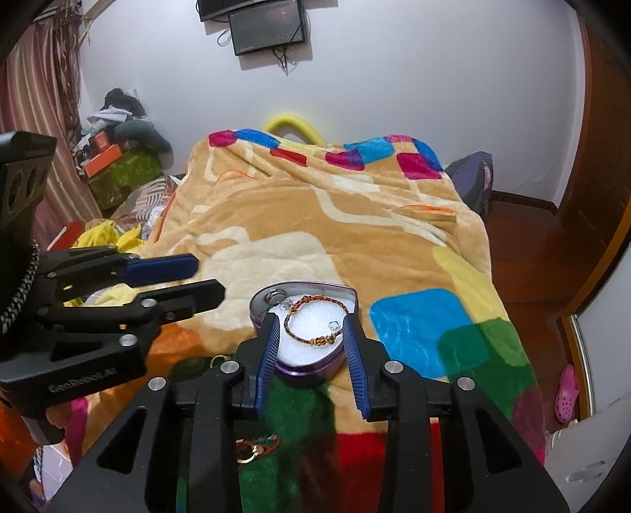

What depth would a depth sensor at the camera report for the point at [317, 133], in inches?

50.7 inches

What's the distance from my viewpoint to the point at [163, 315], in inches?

4.0 inches

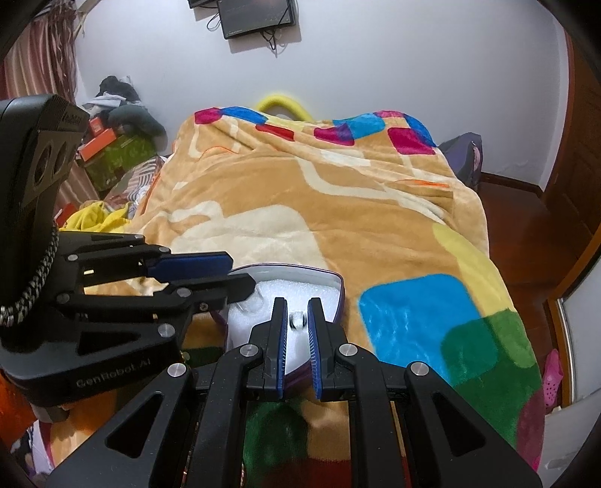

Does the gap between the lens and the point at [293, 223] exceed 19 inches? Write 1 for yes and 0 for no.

0

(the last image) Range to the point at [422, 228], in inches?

8.9 inches

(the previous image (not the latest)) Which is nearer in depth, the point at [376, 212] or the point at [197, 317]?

The point at [197, 317]

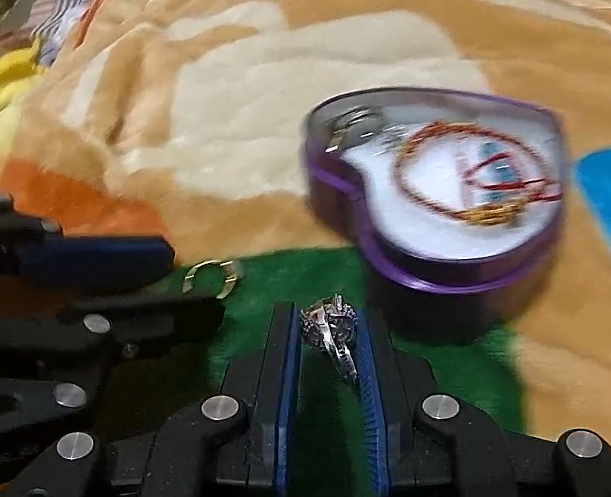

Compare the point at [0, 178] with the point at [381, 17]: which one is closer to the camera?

The point at [0, 178]

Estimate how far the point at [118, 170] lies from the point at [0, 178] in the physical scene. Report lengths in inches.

2.4 inches

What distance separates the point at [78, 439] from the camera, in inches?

2.7 inches

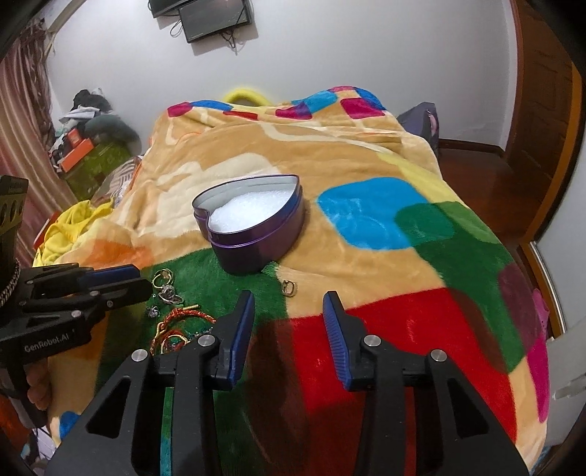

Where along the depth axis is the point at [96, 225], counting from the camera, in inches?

8.4 inches

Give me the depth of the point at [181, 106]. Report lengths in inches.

23.0 inches

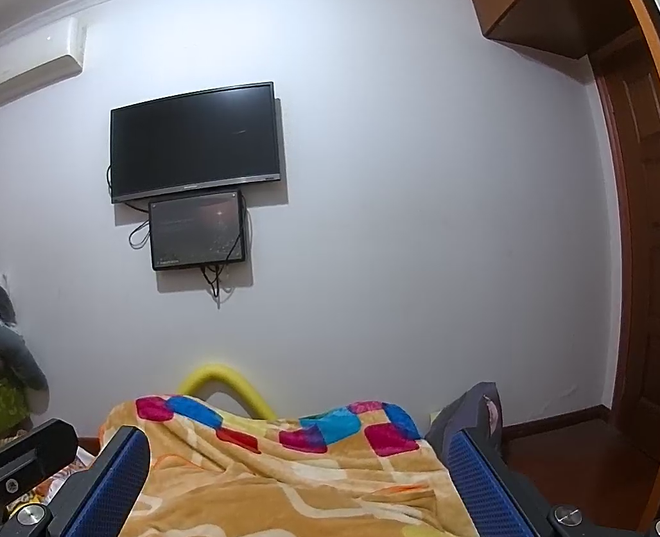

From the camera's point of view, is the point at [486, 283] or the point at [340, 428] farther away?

The point at [486, 283]

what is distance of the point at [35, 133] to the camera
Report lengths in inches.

59.3 inches

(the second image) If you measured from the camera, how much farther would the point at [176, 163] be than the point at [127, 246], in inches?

16.0 inches

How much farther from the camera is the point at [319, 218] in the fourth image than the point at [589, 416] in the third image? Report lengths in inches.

3.3 inches

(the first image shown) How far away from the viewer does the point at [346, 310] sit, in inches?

8.7 inches

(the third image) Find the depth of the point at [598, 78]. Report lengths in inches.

8.1 inches

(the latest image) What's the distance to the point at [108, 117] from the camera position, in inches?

60.9 inches

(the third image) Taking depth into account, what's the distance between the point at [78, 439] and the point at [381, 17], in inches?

10.5 inches

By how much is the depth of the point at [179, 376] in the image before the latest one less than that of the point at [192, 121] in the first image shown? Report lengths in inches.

49.2 inches

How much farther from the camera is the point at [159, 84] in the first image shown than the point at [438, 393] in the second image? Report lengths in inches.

40.9 inches

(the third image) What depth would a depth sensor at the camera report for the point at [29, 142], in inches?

7.8 inches

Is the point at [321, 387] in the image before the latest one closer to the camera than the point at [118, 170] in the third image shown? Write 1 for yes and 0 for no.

1

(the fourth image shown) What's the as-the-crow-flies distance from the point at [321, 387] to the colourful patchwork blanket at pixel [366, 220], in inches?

5.3 inches

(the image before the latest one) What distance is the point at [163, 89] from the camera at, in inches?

43.9 inches

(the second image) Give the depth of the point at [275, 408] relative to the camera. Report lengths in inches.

4.9 inches

